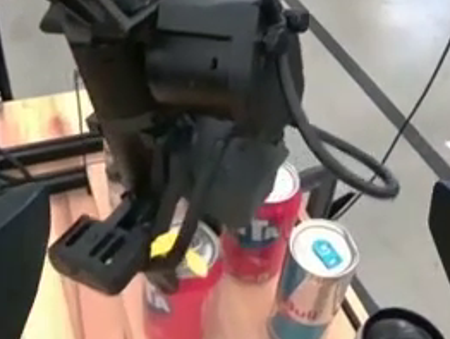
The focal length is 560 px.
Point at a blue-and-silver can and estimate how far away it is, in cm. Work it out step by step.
Pixel: (323, 255)
Edge pixels: (278, 280), (343, 297)
Apparent size = √((343 − 278)² + (297 − 280)²) = 67 px
Physical size ≈ 5.0 cm
Distance from the camera = focal length × physical size / apparent size = 560 × 5.0 / 67 = 41.8 cm
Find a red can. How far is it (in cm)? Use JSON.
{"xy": [255, 243], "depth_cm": 49.6}
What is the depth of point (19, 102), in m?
0.789
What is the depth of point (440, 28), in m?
2.652
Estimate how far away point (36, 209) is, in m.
0.098
